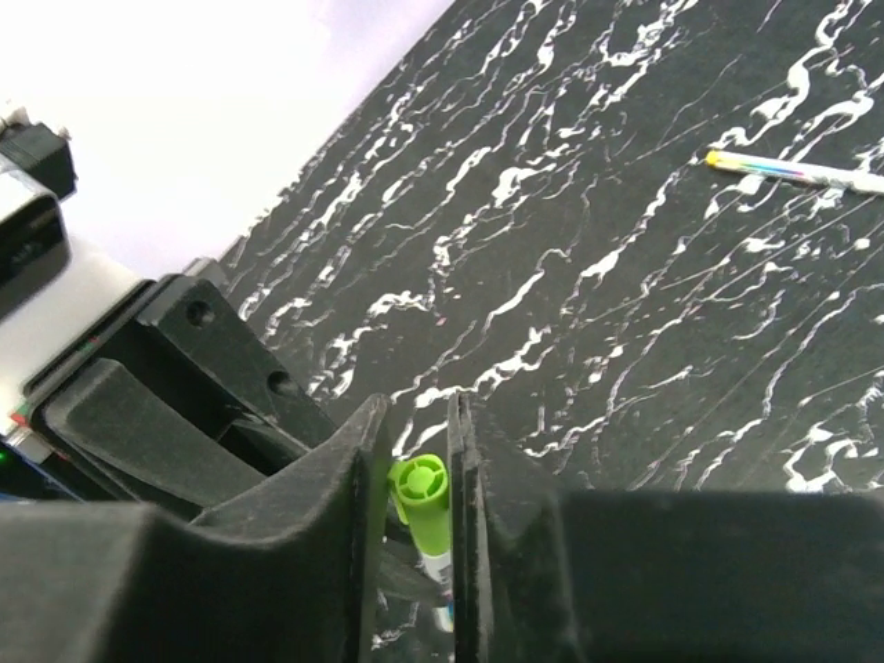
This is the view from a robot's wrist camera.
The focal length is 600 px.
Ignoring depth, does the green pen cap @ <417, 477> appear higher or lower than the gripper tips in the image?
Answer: lower
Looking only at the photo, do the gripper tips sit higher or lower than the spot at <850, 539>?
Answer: higher
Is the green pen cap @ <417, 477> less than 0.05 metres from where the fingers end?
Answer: yes
